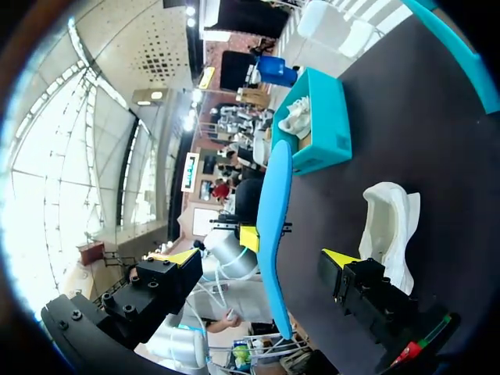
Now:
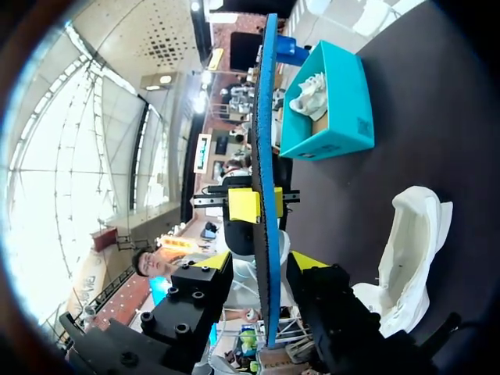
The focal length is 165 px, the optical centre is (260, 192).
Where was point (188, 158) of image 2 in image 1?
[176, 176]
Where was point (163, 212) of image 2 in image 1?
[150, 229]
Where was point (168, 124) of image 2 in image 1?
[157, 141]
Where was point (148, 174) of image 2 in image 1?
[135, 191]
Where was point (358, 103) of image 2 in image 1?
[338, 122]
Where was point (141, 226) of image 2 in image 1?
[128, 243]
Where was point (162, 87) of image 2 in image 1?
[153, 103]
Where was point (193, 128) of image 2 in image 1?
[181, 146]
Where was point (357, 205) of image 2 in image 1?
[339, 210]
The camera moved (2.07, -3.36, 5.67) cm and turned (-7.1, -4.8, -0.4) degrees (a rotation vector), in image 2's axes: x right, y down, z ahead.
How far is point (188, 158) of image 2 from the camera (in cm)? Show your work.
Same point in image 1: (176, 176)
Lens distortion: too large to triangulate
Depth by eye ~ 676.1 cm
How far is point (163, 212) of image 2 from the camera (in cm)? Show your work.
Same point in image 1: (150, 229)
Lens distortion: too large to triangulate
Depth by eye ~ 628.6 cm
